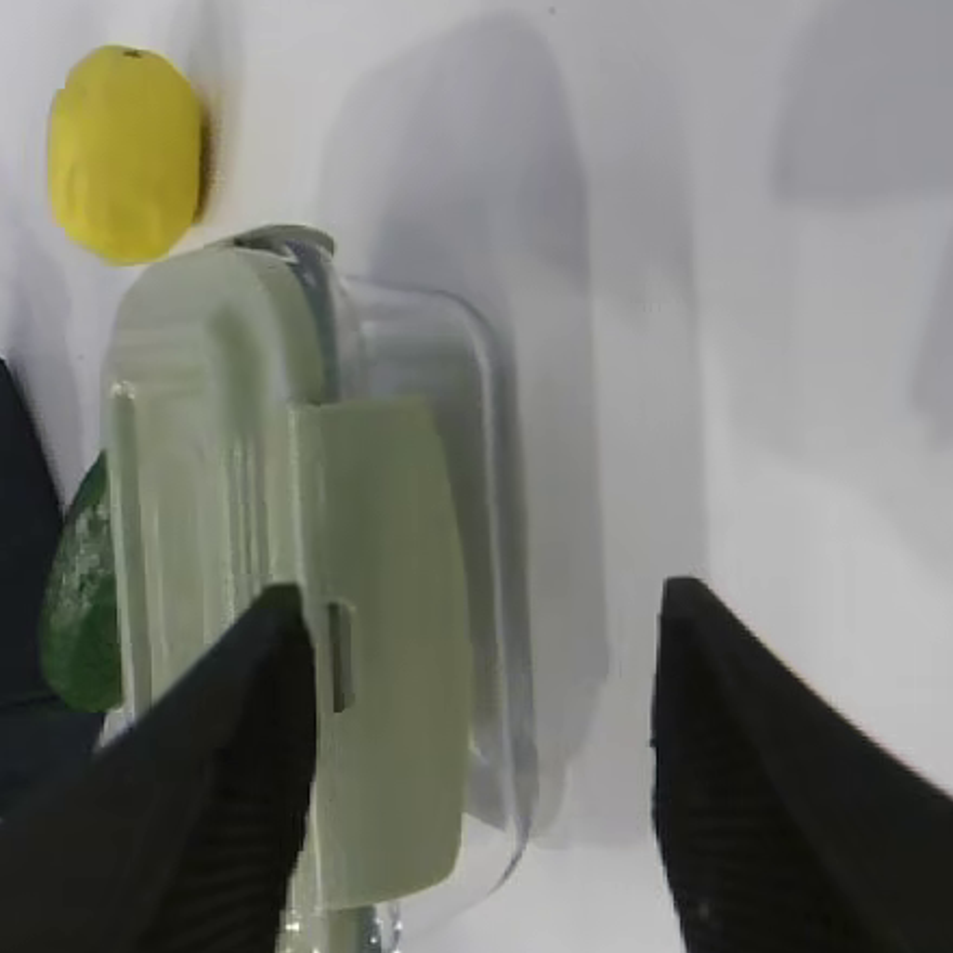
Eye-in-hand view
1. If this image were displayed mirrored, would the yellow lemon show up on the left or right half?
right
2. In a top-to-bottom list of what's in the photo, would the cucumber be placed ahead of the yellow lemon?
no
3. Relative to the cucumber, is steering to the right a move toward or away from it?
away from
